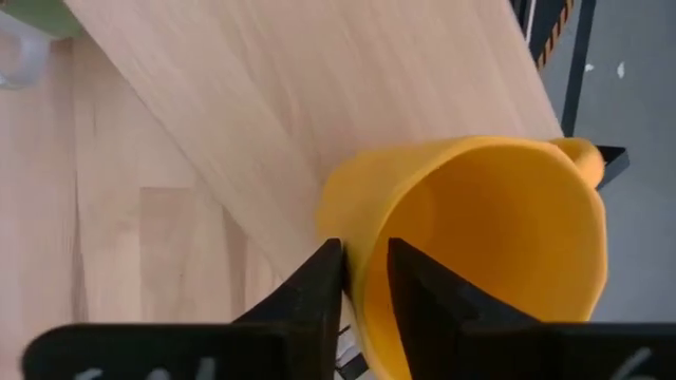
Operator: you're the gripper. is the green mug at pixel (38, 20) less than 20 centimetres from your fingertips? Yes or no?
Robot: No
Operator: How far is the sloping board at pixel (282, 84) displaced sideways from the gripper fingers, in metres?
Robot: Left: 0.038 metres
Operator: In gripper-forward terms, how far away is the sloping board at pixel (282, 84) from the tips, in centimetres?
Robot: 9.0 centimetres
